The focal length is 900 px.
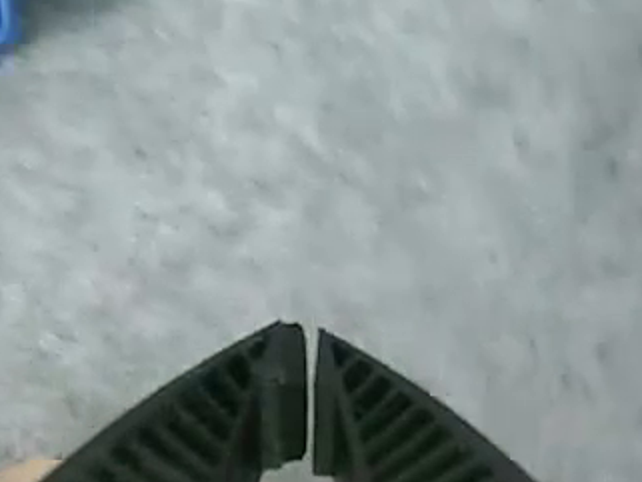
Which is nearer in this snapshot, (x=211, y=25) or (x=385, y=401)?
(x=385, y=401)

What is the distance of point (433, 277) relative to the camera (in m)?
0.236

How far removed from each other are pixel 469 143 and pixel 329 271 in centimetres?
4.9

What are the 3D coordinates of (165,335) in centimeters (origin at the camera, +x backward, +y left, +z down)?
(-24.2, 4.1, 2.5)

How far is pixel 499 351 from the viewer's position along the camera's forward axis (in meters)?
0.242

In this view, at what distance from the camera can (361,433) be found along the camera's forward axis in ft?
0.368

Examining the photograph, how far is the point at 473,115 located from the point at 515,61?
0.017 meters

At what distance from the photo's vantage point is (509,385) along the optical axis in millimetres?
246

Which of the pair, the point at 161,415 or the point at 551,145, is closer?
the point at 161,415

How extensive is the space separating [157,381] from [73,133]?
0.070 meters

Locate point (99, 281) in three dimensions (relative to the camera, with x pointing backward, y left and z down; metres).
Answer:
(-0.237, 0.057, 0.010)

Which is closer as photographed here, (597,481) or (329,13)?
(329,13)

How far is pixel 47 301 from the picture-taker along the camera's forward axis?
0.783 ft

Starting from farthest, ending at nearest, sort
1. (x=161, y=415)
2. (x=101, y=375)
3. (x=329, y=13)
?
(x=101, y=375)
(x=329, y=13)
(x=161, y=415)

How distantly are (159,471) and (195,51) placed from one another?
0.449 ft

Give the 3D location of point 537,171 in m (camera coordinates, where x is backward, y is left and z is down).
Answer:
(-0.226, -0.055, -0.018)

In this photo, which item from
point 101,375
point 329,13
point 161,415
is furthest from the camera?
point 101,375

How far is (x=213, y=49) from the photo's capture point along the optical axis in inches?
8.54

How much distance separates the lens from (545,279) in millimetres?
236

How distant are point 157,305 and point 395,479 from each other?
0.480 feet

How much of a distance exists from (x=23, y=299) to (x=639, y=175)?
16.2 centimetres

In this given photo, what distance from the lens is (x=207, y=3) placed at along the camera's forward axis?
213 mm

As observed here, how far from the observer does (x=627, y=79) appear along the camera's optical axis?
0.218 metres
